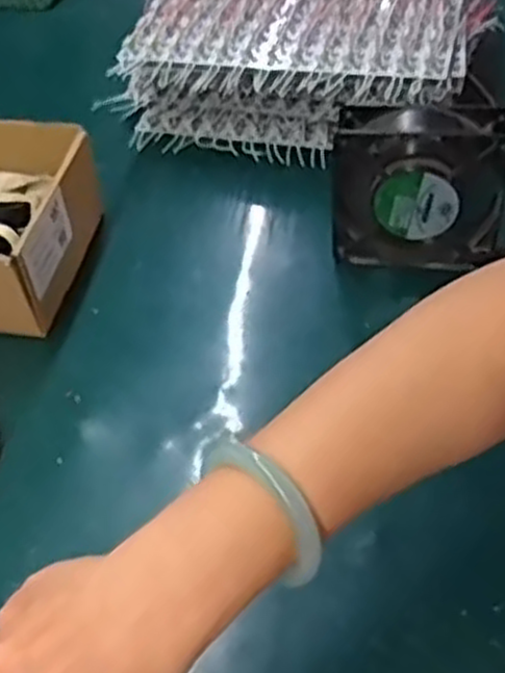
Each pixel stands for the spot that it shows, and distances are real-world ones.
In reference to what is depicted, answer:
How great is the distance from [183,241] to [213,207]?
5.0 cm

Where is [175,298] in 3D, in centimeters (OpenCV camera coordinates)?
(-6.1, -3.0, 63.4)

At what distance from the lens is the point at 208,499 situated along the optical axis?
33.2 cm

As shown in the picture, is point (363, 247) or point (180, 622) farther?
point (363, 247)

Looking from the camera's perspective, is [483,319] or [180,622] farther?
[483,319]

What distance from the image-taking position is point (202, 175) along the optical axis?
2.481 ft

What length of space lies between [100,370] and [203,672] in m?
0.238

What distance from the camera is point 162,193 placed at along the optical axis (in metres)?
0.738

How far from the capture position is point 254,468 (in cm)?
33.4

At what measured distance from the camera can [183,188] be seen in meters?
0.742

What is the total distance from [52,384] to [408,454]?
316 mm

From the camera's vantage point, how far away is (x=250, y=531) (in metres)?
0.324

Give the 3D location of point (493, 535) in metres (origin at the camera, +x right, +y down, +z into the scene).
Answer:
(0.134, 0.111, 0.458)

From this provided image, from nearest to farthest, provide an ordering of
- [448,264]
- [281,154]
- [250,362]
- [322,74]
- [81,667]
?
[81,667] → [250,362] → [448,264] → [322,74] → [281,154]

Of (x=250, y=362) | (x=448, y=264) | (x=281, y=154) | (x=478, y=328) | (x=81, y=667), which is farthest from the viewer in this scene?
(x=281, y=154)

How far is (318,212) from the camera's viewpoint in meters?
0.663

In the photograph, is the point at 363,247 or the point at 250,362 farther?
the point at 363,247

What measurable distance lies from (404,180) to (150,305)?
214 millimetres

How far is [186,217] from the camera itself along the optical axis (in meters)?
0.713

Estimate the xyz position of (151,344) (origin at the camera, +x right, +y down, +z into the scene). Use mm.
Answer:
(-75, 6, 598)

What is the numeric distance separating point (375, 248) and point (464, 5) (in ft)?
1.009

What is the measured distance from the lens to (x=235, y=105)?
79.9cm

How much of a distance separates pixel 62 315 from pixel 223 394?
0.167 meters
